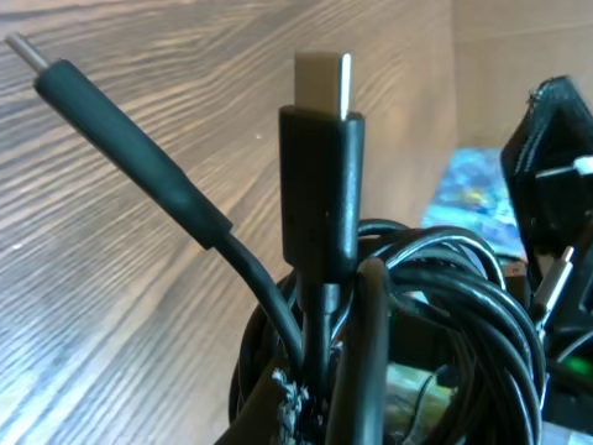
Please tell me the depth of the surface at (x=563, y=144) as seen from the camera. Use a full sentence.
The image puts the surface at (x=563, y=144) at a depth of 25.0 centimetres.
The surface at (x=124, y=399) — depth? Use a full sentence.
The camera sees the surface at (x=124, y=399) at a depth of 20.0 centimetres.
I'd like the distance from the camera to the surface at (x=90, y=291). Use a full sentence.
In this image, the depth of the surface at (x=90, y=291) is roughly 18.2 centimetres.
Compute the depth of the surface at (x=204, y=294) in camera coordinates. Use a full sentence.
Seen from the camera, the surface at (x=204, y=294) lies at a depth of 24.1 centimetres.
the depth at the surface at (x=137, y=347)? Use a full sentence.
From the lens, the surface at (x=137, y=347) is about 20.4 centimetres away.
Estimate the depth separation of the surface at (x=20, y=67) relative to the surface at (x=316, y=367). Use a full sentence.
With the surface at (x=316, y=367) set to zero depth, the surface at (x=20, y=67) sits at 6.3 centimetres.
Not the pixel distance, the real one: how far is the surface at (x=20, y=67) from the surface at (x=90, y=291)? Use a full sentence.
The 3D distance between the surface at (x=20, y=67) and the surface at (x=90, y=291) comes to 9.3 centimetres.
